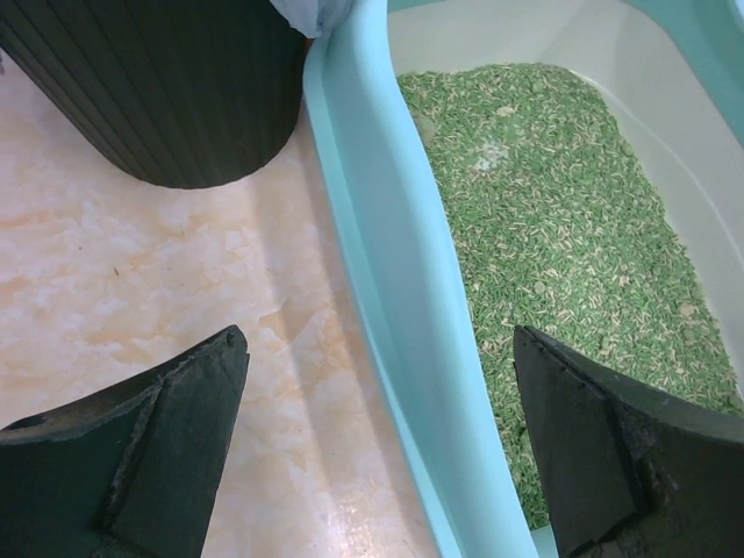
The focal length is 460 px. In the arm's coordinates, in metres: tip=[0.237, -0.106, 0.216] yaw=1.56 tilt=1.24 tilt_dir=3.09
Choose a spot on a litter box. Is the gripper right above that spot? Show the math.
Litter box: at (659, 57)
Where the gripper would land: (351, 404)
Offset right in the picture ~ 0.248 m
Offset up in the picture ~ 0.277 m
Picture right, in the arm's axes = (cos(yaw), sin(yaw)) = (cos(1.56), sin(1.56)) = (0.011, 1.000)
Picture up, in the arm's axes = (-sin(yaw), cos(yaw)) = (-1.000, 0.011)
Move = offset right * picture right + offset up * picture up = 0.248 * (0.011, 1.000) + 0.277 * (-1.000, 0.011) = (-0.274, 0.251) m
New position = tip + move = (0.237, -0.106) + (-0.274, 0.251) = (-0.037, 0.145) m
Length of the move = sqrt((-0.274)**2 + 0.251**2) = 0.372 m
Lined up (within 0.02 m)? 0.372 >= 0.02, so no
